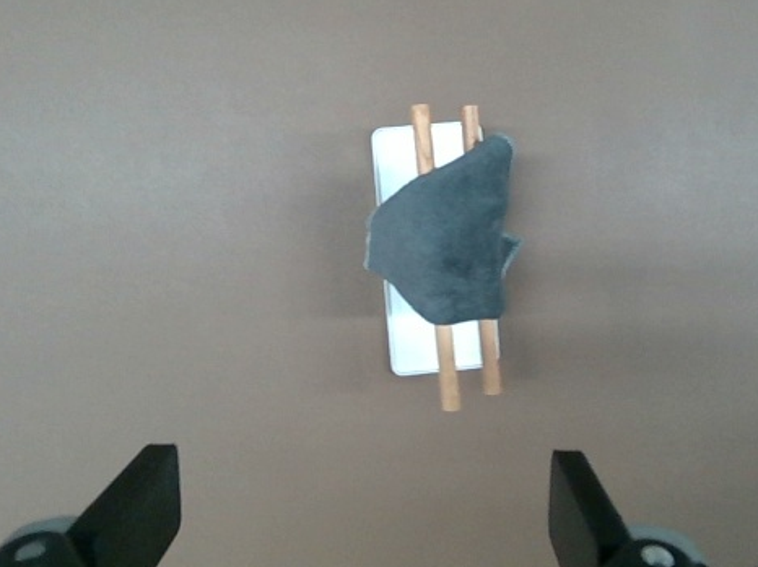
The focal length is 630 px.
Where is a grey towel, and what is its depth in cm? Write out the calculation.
Pixel: (439, 244)
Edges: (437, 170), (448, 324)
Span in pixels = √((448 − 437)² + (324 − 170)²) = 154 px
Real span ≈ 11.9 cm
Distance = focal length × real span ÷ span in pixels = 630 × 11.9 ÷ 154 = 48.7 cm
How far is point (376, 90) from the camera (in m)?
0.61
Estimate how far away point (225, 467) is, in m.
0.61
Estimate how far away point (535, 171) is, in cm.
62.6
